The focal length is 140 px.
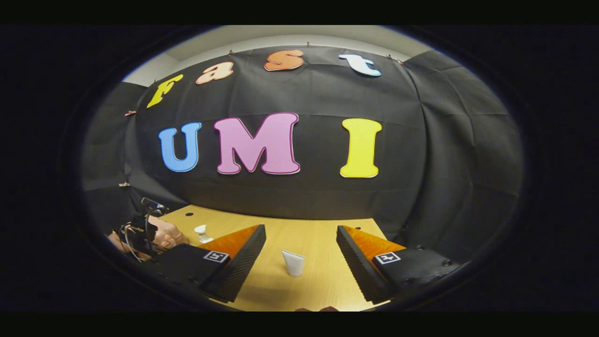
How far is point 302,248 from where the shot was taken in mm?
471

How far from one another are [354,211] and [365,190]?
0.134 m

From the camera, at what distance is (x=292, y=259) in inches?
10.83

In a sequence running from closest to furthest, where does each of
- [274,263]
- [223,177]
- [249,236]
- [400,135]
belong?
[249,236], [274,263], [400,135], [223,177]

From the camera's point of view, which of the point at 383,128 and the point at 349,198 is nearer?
the point at 383,128

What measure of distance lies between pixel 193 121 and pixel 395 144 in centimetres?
98.7

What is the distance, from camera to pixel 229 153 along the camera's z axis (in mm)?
553

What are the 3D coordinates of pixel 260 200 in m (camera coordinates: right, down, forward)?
(-0.183, 0.110, 0.638)

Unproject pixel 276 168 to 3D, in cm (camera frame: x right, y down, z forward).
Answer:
(-9.5, -5.3, 56.9)

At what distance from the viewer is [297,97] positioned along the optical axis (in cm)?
46.4

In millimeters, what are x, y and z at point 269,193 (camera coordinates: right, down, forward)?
(-135, 69, 620)

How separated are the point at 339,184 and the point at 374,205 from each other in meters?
0.238

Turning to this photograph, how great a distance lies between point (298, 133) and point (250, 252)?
498mm

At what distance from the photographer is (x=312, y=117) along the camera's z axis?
49.0 cm

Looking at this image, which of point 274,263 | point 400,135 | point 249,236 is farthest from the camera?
point 400,135

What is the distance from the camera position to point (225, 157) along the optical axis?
0.559 m

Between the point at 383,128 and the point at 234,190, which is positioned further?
the point at 234,190

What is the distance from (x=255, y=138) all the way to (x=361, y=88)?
1.695ft

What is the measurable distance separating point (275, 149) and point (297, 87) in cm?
31.5

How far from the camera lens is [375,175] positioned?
0.557 m

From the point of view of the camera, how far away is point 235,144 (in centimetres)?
53.7

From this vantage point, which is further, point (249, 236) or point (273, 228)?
point (273, 228)

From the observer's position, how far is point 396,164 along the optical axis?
528 millimetres
